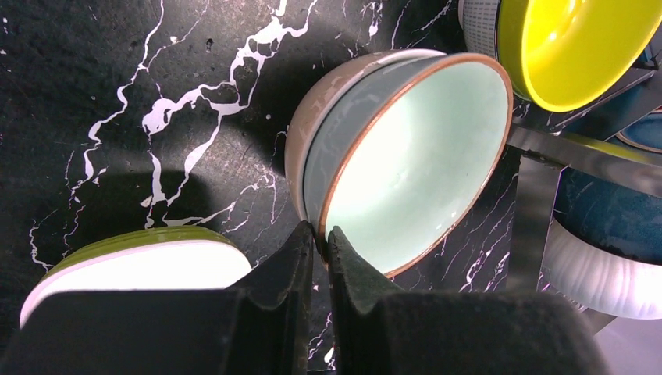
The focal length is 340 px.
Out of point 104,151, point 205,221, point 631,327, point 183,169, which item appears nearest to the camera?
point 104,151

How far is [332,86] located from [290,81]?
2.25 inches

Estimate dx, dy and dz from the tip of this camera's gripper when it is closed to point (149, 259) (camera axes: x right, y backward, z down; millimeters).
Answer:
(-77, -2, 13)

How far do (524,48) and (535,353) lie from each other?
0.170 meters

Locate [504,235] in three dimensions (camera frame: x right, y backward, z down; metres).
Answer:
(0.204, -0.381, 0.051)

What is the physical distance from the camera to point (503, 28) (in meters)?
0.165

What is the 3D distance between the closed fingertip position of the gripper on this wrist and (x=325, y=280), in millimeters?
145

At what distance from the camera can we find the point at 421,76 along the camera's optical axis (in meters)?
0.123

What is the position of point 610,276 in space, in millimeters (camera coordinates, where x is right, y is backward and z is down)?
(223, -260, 67)

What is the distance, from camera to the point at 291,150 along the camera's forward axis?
0.516 feet

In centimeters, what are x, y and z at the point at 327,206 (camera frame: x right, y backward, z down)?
(0.1, -12.9, 0.6)

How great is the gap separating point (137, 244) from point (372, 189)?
4.90 inches

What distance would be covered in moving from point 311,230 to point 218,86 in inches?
3.79

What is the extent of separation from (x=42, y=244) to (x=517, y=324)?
0.218m

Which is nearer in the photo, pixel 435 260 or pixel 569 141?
pixel 569 141

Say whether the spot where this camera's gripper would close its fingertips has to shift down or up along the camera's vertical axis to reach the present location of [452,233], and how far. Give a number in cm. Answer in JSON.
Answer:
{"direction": "down", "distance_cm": 2.4}

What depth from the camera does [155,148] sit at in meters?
0.177

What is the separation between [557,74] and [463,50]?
0.062 meters

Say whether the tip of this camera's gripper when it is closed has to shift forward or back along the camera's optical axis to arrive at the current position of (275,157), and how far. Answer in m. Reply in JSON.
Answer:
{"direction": "forward", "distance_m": 0.061}

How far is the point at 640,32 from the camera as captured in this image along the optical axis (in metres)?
0.193

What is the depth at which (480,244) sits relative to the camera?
0.366m

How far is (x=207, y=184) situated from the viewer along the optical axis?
0.199 meters

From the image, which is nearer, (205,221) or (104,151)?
(104,151)

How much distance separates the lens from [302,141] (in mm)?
144

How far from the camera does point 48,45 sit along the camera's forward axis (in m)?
0.140

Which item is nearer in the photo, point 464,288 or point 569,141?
point 569,141

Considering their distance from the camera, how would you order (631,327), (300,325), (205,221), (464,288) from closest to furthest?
(300,325) → (205,221) → (464,288) → (631,327)
